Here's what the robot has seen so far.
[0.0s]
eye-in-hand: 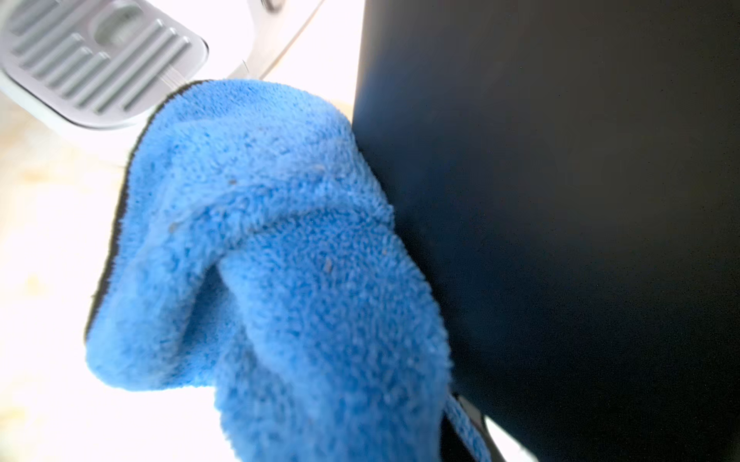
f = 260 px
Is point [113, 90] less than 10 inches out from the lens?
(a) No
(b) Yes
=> b
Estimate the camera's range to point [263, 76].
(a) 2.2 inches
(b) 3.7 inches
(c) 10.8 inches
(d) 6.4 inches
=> d
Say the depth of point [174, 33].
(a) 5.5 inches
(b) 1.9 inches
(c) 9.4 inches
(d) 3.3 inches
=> a
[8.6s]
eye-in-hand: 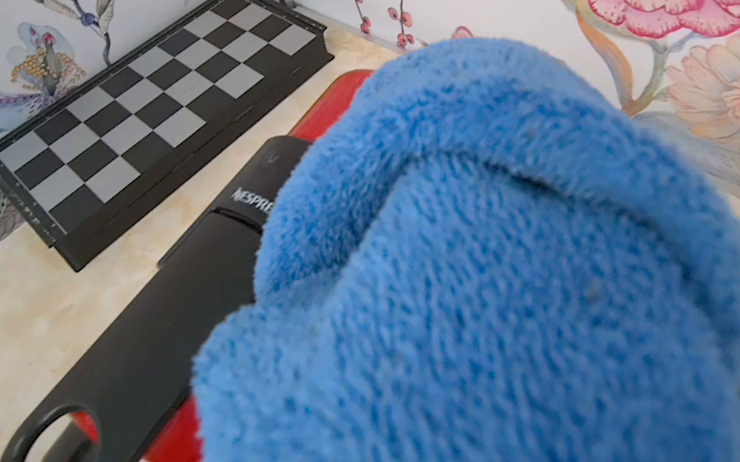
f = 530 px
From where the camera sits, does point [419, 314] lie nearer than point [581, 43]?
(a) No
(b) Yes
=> b
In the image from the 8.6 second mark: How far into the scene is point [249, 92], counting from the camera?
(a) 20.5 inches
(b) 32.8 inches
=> a
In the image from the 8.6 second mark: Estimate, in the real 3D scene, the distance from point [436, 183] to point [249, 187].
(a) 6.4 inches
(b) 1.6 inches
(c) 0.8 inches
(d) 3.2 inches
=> a
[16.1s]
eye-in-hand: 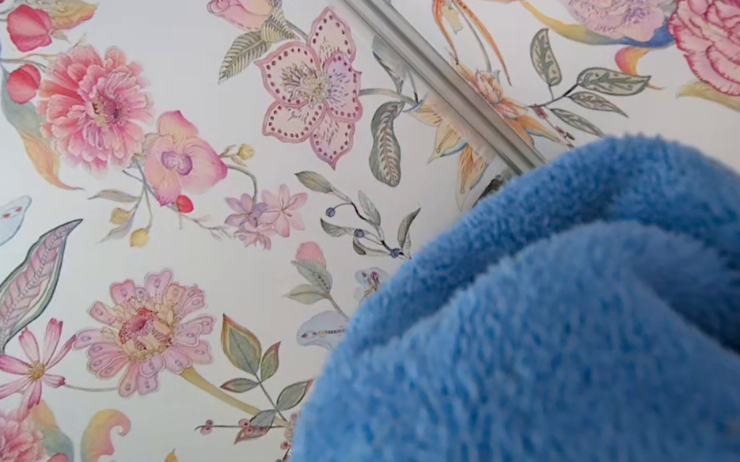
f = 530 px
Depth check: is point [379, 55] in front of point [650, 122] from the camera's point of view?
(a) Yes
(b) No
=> b
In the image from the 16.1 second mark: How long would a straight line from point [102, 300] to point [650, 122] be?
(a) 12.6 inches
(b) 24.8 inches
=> b
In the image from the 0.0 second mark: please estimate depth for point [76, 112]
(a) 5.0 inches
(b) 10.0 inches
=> a
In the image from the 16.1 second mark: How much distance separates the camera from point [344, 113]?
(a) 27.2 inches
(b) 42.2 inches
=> a
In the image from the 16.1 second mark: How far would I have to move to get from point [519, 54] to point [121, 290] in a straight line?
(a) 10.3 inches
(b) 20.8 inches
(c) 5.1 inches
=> b
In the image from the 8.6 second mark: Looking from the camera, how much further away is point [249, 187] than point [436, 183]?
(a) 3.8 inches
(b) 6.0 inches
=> b
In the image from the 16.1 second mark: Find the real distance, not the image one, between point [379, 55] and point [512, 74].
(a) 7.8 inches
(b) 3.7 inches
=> a
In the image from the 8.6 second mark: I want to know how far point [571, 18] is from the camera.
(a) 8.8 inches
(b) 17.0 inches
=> b
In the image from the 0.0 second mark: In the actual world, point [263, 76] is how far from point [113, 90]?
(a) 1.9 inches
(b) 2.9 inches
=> b
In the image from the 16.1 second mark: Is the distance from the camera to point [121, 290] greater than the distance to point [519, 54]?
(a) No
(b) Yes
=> b
